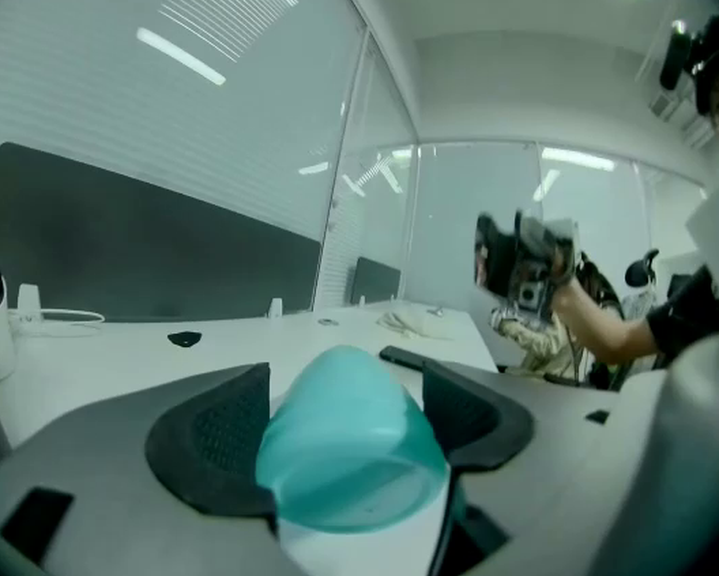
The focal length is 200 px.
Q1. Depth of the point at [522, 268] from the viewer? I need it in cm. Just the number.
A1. 24.7

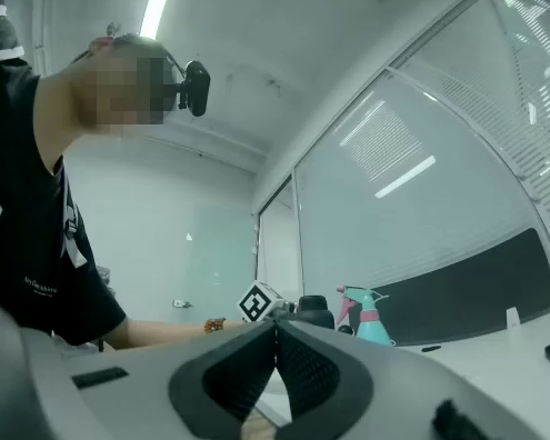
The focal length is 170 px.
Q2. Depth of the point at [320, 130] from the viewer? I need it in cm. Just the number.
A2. 151.9

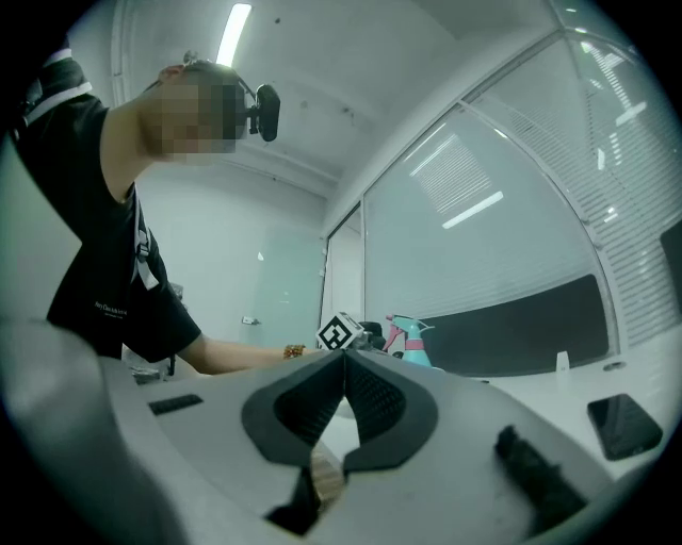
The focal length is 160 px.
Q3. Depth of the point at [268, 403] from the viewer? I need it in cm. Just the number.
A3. 4.8

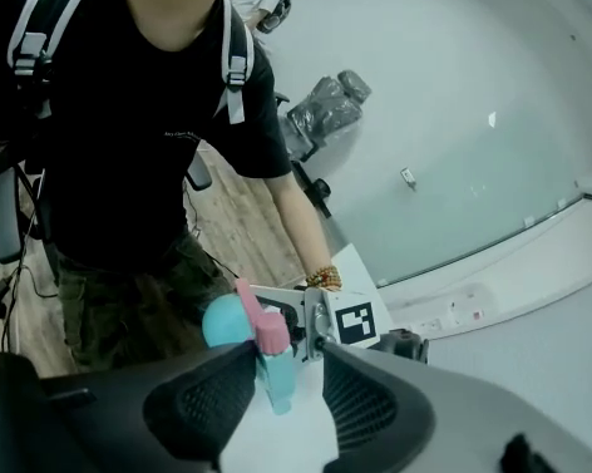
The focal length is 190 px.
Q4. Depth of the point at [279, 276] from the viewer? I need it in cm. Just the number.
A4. 144.3

